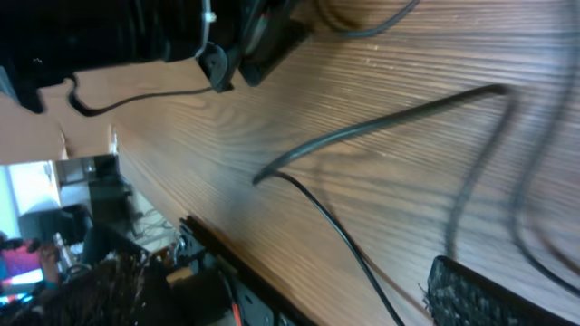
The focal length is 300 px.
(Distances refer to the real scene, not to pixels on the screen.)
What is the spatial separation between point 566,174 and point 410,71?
10.5 cm

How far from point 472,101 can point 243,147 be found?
0.245 metres

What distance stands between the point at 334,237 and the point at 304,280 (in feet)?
0.245

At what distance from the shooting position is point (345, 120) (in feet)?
0.810

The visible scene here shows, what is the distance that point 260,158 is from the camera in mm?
337

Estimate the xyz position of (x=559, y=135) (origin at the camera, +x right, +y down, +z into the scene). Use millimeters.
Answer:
(144, -14, 154)

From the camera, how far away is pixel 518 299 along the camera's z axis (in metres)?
0.065

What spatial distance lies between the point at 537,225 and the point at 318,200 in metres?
0.163

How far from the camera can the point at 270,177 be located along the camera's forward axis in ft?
1.087

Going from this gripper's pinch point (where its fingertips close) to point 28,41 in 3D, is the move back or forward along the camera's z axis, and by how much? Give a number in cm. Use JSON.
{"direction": "forward", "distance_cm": 1.7}

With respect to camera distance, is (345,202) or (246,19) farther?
(345,202)

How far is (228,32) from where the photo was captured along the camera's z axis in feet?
0.545

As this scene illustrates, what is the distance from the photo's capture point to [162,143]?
21.03 inches

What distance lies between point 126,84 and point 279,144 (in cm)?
48.8

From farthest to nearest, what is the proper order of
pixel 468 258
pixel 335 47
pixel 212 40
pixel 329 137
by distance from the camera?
pixel 329 137
pixel 335 47
pixel 468 258
pixel 212 40

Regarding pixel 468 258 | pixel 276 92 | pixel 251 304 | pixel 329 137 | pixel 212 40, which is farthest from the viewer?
pixel 251 304

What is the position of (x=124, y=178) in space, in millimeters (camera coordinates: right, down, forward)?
(-421, 44, 756)

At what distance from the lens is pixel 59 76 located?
0.129 m

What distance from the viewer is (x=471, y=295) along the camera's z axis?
2.88 inches

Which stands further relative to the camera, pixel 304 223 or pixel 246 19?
pixel 304 223

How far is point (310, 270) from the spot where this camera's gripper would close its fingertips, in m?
0.231

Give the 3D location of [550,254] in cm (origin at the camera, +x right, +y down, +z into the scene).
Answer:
(14.8, 5.2, 16.4)

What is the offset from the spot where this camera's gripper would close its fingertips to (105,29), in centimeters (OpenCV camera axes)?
(-7.8, -9.2, 3.0)

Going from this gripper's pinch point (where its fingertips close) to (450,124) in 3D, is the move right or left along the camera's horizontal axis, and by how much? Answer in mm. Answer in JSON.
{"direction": "right", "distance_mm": 106}

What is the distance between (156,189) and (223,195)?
0.865ft

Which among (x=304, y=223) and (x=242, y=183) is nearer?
(x=304, y=223)

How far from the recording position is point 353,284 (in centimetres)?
27.0
